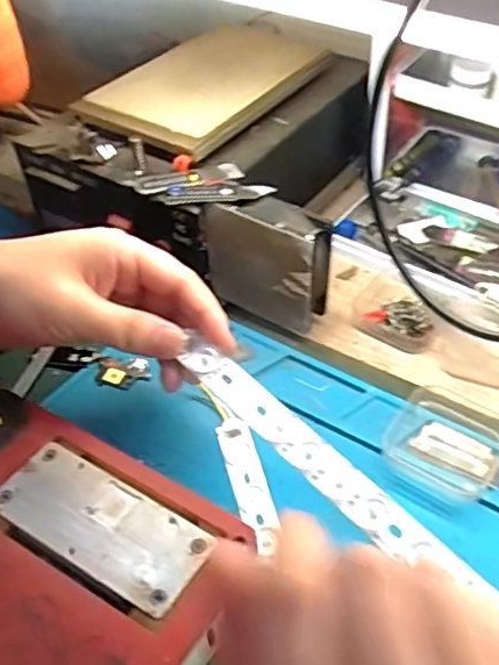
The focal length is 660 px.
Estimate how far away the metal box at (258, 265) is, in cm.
44.0
